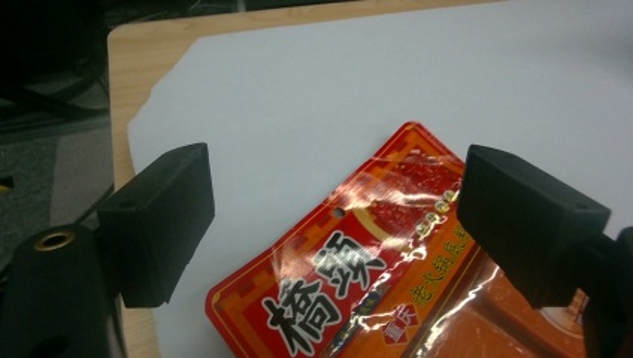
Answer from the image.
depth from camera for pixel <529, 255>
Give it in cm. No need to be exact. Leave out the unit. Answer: 7
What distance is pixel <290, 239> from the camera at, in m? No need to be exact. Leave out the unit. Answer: 0.18
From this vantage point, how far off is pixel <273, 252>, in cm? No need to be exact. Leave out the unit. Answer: 17
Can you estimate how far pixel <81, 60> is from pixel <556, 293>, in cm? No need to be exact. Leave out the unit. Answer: 155
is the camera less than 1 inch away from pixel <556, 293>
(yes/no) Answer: No.
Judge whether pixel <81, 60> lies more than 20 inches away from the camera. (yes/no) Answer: Yes.
